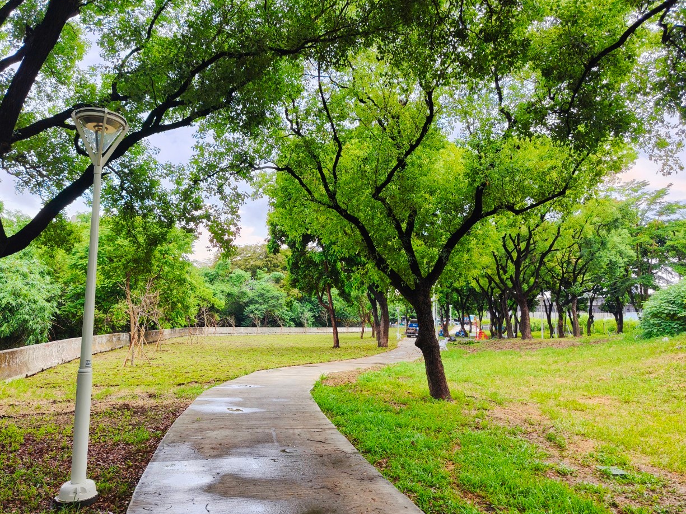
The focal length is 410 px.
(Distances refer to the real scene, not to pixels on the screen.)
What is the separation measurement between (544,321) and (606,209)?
1934 inches

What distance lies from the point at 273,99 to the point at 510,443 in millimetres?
7296

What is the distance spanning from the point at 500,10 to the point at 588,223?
2153 centimetres

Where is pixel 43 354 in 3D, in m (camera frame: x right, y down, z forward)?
(-10.79, 3.50, 14.67)

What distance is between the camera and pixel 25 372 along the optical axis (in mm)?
12944

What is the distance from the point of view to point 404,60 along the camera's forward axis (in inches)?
266

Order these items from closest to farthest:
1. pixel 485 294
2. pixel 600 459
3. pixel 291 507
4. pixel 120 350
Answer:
1. pixel 291 507
2. pixel 600 459
3. pixel 120 350
4. pixel 485 294

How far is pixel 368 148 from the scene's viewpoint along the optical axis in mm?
9939

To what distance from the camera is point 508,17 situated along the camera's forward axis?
563 cm

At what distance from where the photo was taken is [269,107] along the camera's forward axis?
7.83 meters

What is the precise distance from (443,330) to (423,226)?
4096 centimetres

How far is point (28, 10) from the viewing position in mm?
7723

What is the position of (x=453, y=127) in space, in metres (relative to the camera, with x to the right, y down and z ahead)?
(2.95, -3.45, 10.88)

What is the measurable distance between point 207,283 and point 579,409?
45901 mm

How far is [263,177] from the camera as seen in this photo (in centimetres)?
1676

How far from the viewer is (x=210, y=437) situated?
19.6ft

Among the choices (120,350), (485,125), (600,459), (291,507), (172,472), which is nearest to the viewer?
(291,507)

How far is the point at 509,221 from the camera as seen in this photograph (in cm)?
1585

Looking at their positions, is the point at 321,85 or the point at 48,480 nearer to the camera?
the point at 48,480

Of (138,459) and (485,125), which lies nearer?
(138,459)

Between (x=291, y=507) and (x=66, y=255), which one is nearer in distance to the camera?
(x=291, y=507)

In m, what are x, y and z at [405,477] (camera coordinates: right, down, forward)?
(0.72, 2.51, 4.68)

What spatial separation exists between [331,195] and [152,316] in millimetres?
13797
